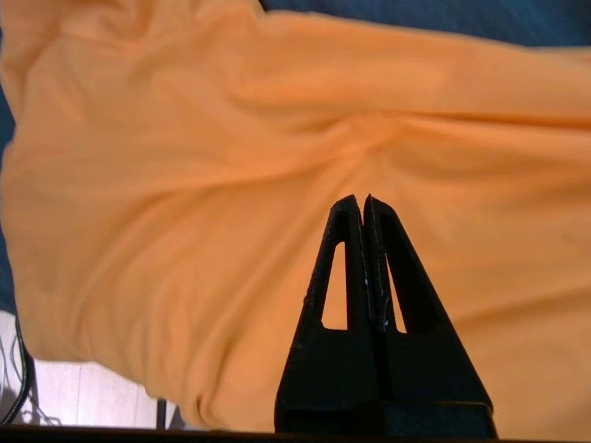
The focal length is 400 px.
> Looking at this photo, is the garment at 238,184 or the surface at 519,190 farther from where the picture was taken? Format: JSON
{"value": "garment at 238,184"}
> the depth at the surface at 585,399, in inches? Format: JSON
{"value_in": 6.9}
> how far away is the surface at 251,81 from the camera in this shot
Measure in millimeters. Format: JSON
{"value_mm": 200}
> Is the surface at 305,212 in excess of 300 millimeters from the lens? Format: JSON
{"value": false}
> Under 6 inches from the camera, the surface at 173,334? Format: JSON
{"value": false}
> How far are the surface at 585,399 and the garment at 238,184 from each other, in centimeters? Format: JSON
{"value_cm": 20.1}
